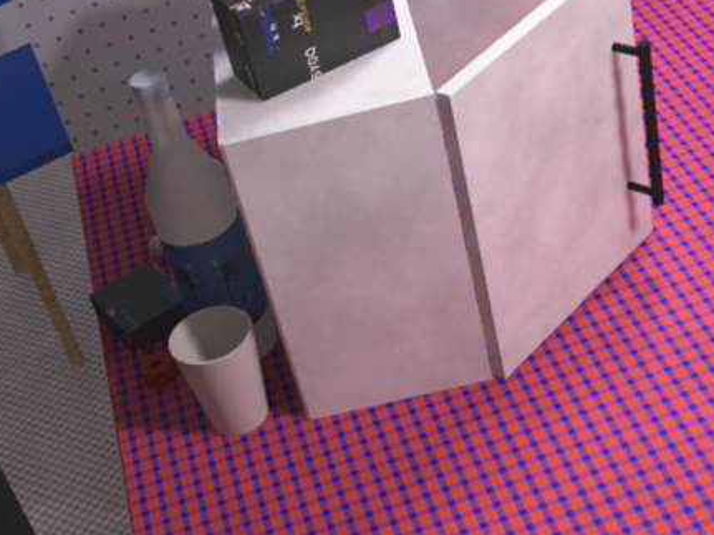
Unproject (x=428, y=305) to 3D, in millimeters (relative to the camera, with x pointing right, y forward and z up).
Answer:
(60, 1185, -32)

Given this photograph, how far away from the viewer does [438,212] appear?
1128 mm

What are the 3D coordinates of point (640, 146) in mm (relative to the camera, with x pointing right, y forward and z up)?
(256, 1286, 109)

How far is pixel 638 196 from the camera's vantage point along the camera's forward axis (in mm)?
1312

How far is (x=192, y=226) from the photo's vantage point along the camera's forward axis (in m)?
1.22

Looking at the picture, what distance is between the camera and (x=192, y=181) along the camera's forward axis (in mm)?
1209

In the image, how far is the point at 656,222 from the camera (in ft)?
4.47

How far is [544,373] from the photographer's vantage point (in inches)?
48.62

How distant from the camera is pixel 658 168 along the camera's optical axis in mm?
1251

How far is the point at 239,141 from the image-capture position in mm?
1068

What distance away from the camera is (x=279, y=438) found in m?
1.24

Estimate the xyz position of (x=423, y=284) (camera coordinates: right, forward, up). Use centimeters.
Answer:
(5.5, 117.0, -1.4)
